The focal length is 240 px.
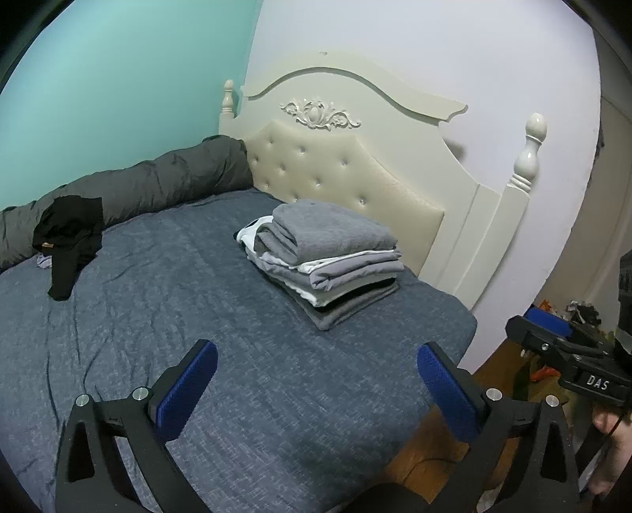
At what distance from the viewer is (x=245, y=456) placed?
276 mm

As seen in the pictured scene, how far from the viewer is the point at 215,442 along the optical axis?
0.939 feet

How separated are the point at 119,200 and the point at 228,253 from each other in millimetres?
560

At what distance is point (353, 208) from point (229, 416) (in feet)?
2.128

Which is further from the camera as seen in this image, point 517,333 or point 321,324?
point 321,324

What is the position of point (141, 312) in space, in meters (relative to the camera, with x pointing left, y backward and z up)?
(0.430, -0.477, -0.116)

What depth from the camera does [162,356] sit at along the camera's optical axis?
40.8 centimetres

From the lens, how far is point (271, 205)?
0.994 metres

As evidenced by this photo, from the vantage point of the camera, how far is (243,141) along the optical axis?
1.037m

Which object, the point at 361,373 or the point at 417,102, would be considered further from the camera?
the point at 417,102

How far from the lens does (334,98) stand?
0.656 m

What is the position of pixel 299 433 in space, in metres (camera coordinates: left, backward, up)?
(0.026, -0.326, -0.277)

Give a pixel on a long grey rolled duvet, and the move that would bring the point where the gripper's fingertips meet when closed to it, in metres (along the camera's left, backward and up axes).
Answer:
(130, 190), offset (0.747, -0.602, 0.342)

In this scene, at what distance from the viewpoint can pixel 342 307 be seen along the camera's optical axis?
1.740ft

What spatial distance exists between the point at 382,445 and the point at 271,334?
0.321 m

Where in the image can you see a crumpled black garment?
[69,237]

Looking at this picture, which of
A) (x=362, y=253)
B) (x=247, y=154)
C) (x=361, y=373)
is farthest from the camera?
(x=247, y=154)

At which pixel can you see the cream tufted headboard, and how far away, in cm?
(356, 174), 68.0 cm

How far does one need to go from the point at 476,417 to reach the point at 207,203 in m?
1.084

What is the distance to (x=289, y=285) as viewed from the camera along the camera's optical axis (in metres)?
0.523

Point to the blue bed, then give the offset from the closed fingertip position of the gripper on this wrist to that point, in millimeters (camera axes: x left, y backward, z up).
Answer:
(198,316), offset (274, -380, -84)
